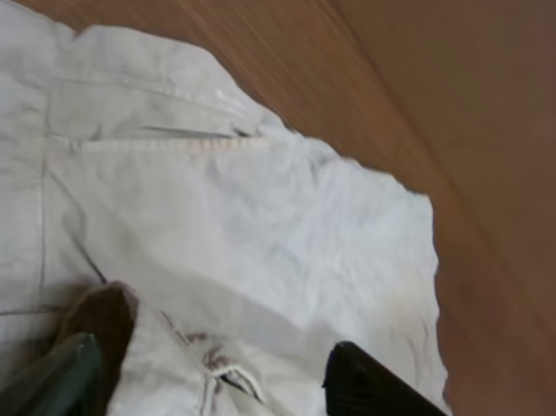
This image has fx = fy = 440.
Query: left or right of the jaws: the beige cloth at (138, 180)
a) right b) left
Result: b
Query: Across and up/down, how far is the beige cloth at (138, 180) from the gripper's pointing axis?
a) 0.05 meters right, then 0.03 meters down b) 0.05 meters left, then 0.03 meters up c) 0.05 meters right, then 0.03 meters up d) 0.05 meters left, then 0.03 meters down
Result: d
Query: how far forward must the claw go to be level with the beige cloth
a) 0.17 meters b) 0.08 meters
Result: a
